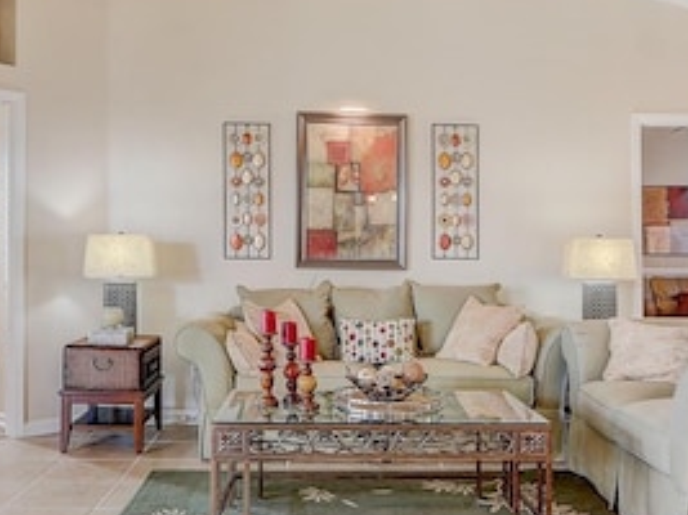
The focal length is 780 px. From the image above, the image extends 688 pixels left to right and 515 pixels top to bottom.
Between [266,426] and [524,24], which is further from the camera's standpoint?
[524,24]

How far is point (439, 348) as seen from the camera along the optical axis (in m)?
5.09

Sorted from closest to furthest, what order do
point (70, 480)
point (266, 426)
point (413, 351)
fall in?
point (266, 426) < point (70, 480) < point (413, 351)

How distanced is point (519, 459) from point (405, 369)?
65 cm

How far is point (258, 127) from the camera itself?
542 cm

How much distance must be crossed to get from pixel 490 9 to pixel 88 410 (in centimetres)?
393

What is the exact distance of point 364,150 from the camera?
5.44 meters

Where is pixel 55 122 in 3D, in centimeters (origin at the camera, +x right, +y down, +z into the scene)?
(-194, -91, 519)

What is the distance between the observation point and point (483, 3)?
18.0 ft

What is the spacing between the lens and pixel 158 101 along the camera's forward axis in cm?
539

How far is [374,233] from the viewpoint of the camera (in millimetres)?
5459

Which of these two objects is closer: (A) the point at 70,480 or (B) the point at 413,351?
(A) the point at 70,480

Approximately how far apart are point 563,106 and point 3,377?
424 cm

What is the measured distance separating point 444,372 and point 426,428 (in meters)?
1.47

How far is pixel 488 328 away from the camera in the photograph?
4.82 meters

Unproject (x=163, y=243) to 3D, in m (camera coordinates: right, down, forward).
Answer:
(-1.26, -0.10, 5.44)

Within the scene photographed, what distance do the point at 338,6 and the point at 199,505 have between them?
3.47 m

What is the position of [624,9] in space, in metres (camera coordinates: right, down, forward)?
(2.01, -1.78, 5.54)

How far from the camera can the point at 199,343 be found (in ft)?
14.9

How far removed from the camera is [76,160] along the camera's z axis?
17.3 ft

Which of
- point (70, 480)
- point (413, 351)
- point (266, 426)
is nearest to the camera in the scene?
point (266, 426)

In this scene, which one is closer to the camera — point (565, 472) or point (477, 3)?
point (565, 472)

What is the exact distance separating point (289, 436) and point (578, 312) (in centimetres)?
305
